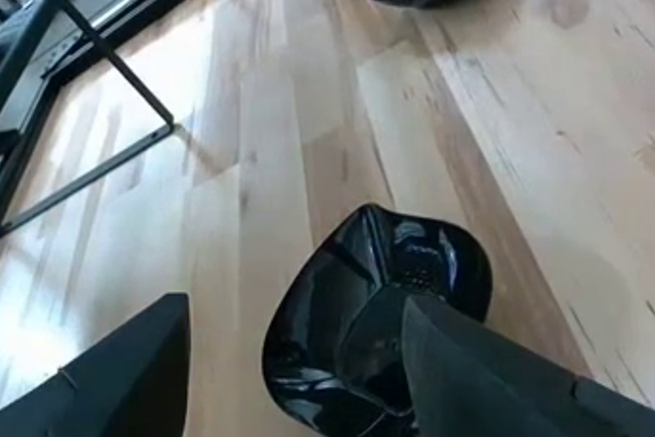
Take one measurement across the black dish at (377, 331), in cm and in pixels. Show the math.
Actual size ≈ 8.8 cm
Edge pixels: (313, 427), (435, 220)
Size in pixels = √((435 − 313)² + (427 − 220)²) = 240 px
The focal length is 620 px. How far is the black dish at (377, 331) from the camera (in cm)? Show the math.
Distance from the camera = focal length × actual size ÷ size in pixels = 620 × 8.8 ÷ 240 = 22.7 cm
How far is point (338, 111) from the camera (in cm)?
36.8
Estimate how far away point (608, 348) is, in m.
0.19
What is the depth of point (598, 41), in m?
0.28
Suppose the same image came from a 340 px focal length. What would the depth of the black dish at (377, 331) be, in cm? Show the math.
Distance from the camera = focal length × actual size ÷ size in pixels = 340 × 8.8 ÷ 240 = 12.5 cm
